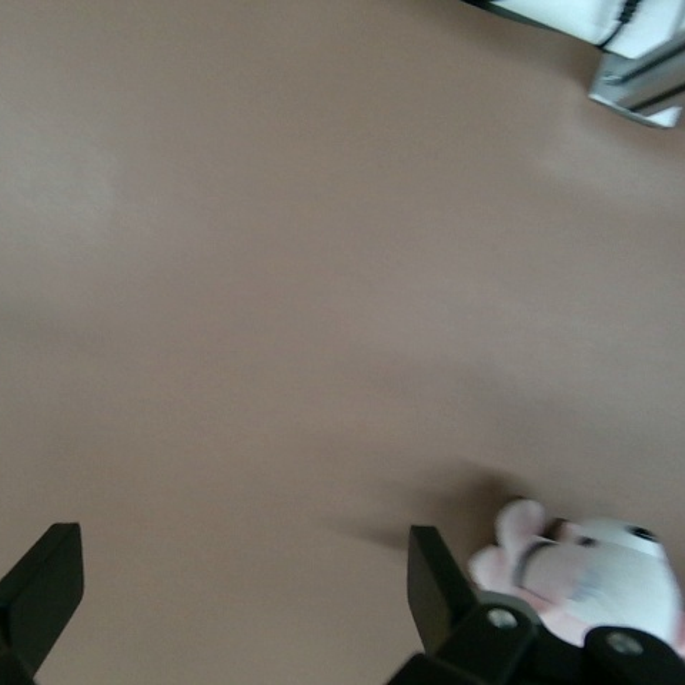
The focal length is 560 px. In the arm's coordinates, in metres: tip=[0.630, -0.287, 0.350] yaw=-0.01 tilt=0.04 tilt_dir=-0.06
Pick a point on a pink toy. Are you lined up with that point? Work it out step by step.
Pink toy: at (604, 574)
Going straight down, the gripper lands at: (253, 381)
Offset right in the picture ≈ 0.248 m
Offset up in the picture ≈ -0.123 m
Picture right, in the arm's axes = (cos(yaw), sin(yaw)) = (cos(-0.01), sin(-0.01)) = (1.000, -0.010)
Picture up, in the arm's axes = (-sin(yaw), cos(yaw)) = (0.010, 1.000)
Move = offset right × picture right + offset up × picture up = 0.248 × (1.000, -0.010) + (-0.123) × (0.010, 1.000) = (0.247, -0.125) m
Goal = tip + move = (0.630, -0.287) + (0.247, -0.125) = (0.877, -0.412) m
Length of the move = √(0.247² + (-0.125)²) = 0.277 m
Lined up (within 0.02 m)? 0.277 ≥ 0.02, so no
